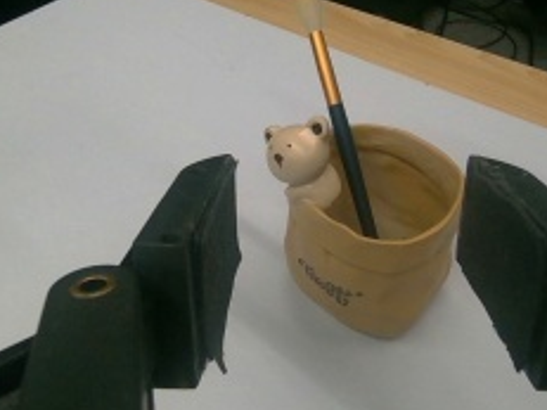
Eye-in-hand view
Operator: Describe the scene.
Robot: A tan, sack-like pot with a small bear figure on its rim stands on a pale surface, with a brush leaning inside it. Two dark gripper fingers frame it on the left and right. A wooden strip and some dark cables are visible in the background.
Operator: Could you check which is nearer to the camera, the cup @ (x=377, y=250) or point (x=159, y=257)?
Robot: point (x=159, y=257)
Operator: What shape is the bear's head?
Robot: The bear's head is rounded, with two small round ears on top.
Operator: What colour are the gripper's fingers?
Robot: The gripper's fingers are a very dark green, close to black.
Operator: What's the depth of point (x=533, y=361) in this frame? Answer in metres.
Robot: 0.08 m
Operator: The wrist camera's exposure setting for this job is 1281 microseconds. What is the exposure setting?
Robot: 1281 microseconds
